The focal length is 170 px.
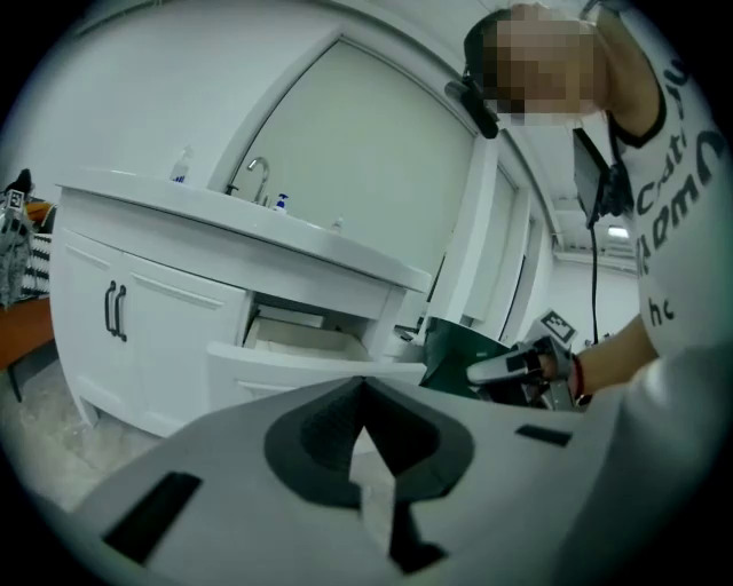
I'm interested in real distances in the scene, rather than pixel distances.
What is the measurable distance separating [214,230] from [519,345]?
546 mm

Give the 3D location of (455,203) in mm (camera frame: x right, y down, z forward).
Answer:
(759, -762, 1264)

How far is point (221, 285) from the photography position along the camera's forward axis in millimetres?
260

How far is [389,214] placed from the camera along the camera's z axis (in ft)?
3.484

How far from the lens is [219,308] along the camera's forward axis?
265 mm

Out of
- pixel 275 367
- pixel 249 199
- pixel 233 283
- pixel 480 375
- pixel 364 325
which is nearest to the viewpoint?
pixel 275 367

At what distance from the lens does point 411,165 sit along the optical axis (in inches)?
40.94

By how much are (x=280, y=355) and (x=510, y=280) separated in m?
2.259

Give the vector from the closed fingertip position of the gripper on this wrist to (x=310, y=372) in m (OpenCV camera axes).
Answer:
(-0.067, 0.034, 0.066)

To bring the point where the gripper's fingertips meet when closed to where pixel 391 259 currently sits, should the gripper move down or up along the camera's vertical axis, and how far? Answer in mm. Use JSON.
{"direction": "up", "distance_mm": 123}

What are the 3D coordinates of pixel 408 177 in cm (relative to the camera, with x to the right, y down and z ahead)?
(30.0, -80.3, 105.1)

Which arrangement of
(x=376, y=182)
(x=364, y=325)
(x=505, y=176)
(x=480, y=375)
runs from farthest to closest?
(x=505, y=176), (x=376, y=182), (x=364, y=325), (x=480, y=375)

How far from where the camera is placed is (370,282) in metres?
0.379

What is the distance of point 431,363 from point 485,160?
1.730 meters

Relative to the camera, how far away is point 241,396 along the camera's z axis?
0.152 metres

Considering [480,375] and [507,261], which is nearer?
[480,375]

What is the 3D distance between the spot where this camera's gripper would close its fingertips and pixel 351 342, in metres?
0.347

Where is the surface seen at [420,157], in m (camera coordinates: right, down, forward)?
(0.413, -1.009, 1.053)

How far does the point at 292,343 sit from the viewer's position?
40.1 centimetres

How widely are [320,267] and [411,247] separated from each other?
990 mm

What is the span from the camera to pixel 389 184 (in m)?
1.014

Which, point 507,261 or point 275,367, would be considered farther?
point 507,261

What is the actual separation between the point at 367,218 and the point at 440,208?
25.40 inches

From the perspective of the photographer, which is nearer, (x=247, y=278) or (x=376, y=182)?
(x=247, y=278)

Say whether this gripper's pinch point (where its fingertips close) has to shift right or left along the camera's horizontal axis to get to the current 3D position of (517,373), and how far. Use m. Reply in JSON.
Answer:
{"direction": "right", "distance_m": 0.178}

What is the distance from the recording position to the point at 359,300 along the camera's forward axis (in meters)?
0.377

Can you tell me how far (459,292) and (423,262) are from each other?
36.4cm
